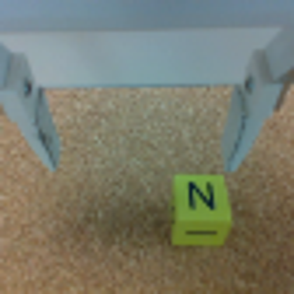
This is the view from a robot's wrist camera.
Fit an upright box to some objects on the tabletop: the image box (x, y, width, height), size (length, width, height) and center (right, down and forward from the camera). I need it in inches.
1. yellow-green letter cube: [172, 175, 59, 70]; [1.4, 1.4, 1.4]; [1.3, 1.7, 9.7] in

